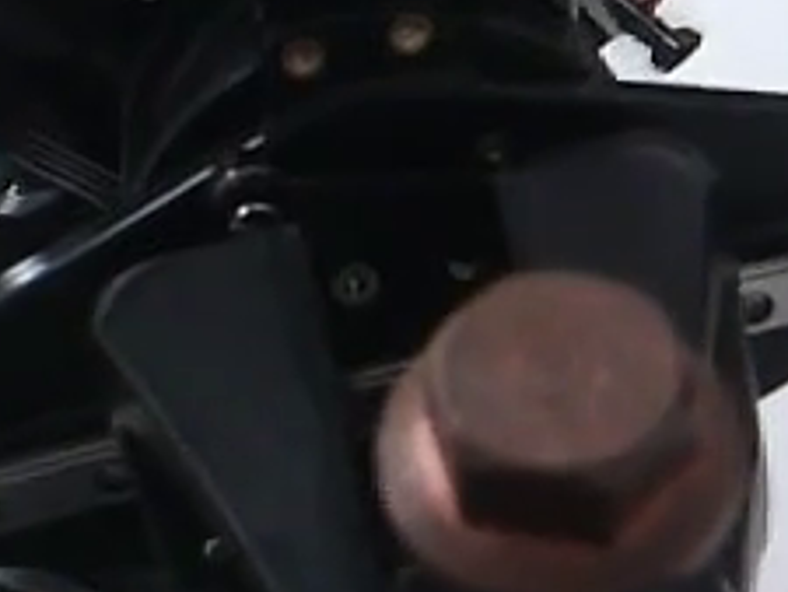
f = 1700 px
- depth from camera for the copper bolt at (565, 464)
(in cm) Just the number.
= 9.3
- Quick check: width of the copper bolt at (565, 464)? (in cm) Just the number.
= 2.0
